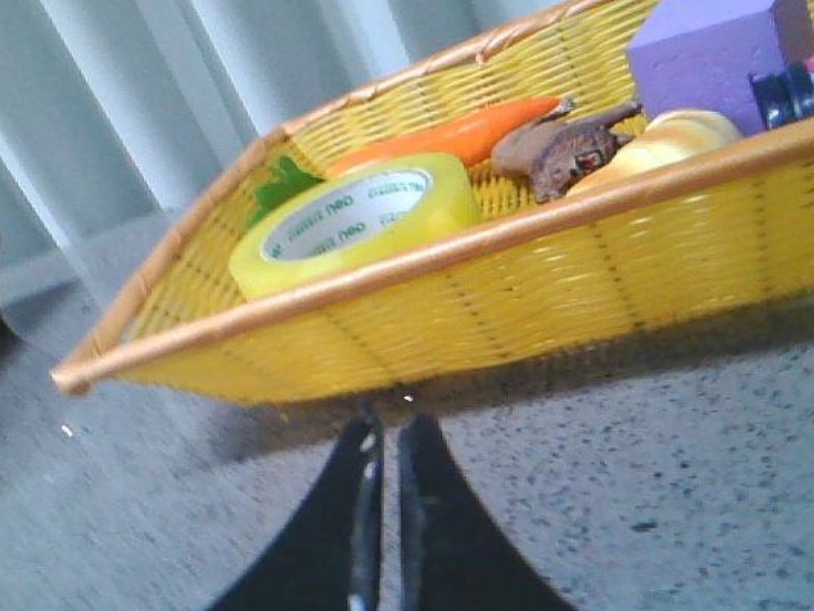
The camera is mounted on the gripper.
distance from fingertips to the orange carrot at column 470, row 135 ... 32 cm
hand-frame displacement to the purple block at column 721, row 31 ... right by 14 cm, up by 5 cm, forward by 22 cm
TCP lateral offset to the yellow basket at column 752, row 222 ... right by 10 cm
